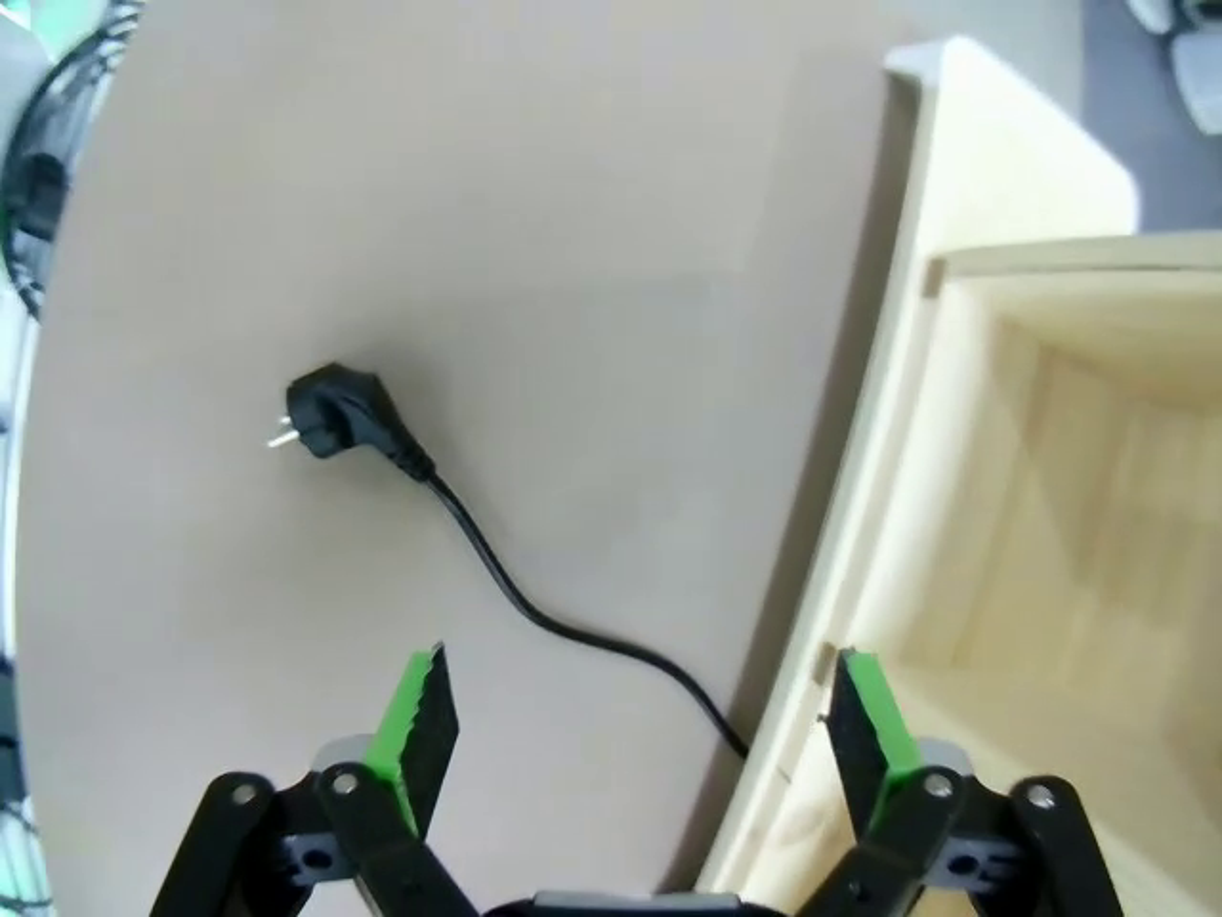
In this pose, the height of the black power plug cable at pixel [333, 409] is 3.5 centimetres.
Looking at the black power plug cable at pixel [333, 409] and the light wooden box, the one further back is the light wooden box.
